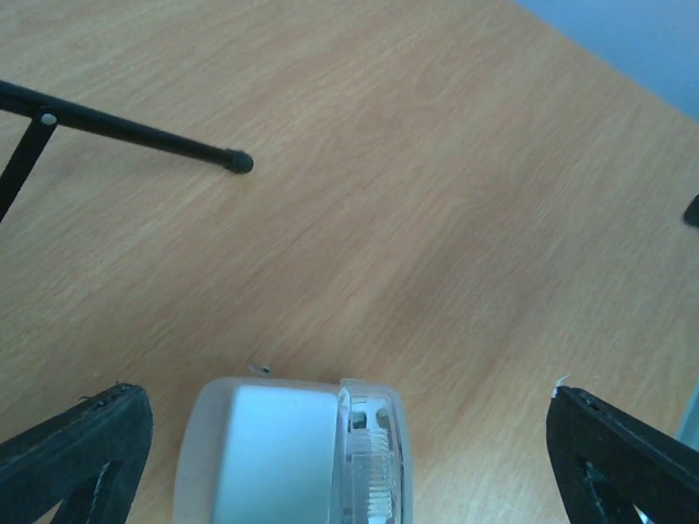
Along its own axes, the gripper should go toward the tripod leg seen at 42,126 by 0.15 m to the left and 0.04 m up.
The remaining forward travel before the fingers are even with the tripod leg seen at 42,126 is 0.14 m.
